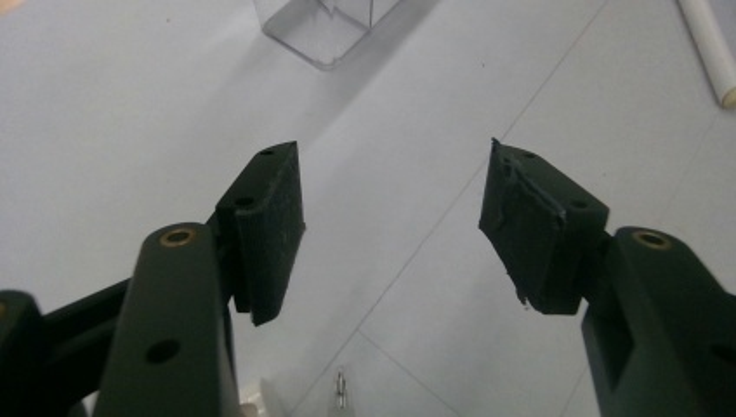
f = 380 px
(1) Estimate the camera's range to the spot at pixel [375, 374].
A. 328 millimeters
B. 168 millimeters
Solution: B.
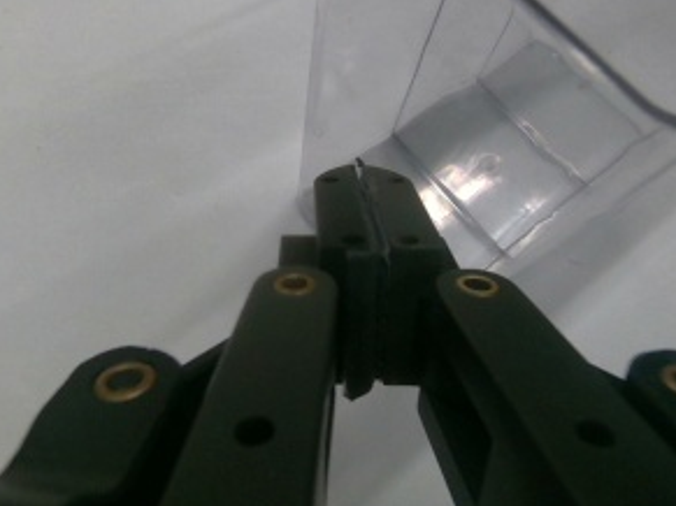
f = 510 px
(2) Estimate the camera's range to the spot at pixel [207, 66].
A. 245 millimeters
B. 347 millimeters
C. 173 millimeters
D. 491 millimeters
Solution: C.
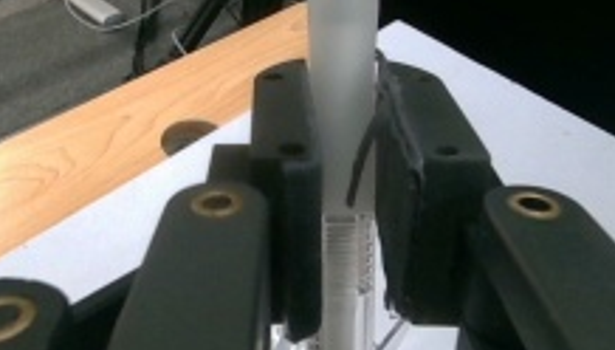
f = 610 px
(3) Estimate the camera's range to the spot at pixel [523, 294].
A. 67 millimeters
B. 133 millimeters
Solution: A.
